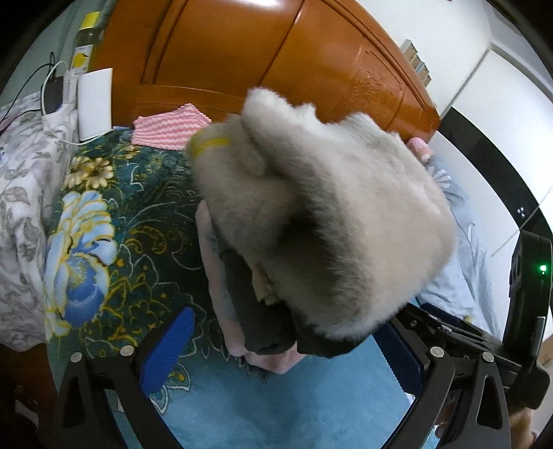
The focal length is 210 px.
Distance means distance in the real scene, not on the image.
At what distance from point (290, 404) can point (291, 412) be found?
0.01 meters

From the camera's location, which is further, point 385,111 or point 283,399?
point 385,111

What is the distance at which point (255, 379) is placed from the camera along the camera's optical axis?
8.51 inches

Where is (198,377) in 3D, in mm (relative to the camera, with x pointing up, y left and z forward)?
(-164, 96, 186)

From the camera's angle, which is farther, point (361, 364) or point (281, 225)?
point (361, 364)

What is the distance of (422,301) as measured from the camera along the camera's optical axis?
50.5cm

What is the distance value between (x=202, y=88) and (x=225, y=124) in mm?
413

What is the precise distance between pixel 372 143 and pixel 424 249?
110 millimetres

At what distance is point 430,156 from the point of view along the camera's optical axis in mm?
908

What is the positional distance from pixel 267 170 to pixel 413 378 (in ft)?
0.40

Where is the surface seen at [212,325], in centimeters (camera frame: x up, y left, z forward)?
(-11.5, 8.8, 23.4)

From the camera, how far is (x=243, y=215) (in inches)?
4.09

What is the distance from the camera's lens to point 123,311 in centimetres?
18.1

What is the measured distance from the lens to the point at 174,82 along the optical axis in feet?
1.17

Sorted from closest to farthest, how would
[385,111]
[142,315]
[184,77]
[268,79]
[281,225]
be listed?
[281,225], [142,315], [184,77], [268,79], [385,111]

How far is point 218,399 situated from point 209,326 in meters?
0.10

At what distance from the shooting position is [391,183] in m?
0.11

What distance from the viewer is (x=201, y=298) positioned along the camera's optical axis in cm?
24.8

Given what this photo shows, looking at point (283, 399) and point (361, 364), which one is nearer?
point (283, 399)

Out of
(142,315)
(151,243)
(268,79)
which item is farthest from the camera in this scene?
(268,79)

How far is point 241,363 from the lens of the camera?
222mm

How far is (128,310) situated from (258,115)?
243 millimetres

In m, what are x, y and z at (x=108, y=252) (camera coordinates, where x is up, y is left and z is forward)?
(-0.025, 0.230, 0.207)
